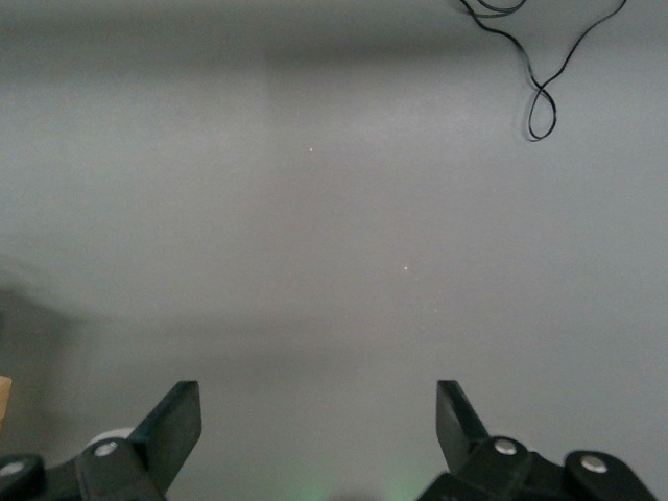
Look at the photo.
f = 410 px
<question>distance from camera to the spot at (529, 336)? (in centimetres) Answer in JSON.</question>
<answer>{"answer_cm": 65.7}</answer>
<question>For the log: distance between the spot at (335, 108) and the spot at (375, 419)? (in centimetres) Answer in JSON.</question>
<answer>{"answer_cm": 51.4}</answer>
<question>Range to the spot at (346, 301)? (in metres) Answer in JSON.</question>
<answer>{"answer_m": 0.657}</answer>
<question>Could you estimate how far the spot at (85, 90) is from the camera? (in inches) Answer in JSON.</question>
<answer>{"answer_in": 24.2}</answer>
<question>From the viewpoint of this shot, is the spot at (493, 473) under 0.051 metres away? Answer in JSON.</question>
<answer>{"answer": false}</answer>
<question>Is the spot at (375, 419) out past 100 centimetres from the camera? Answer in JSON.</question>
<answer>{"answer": false}</answer>
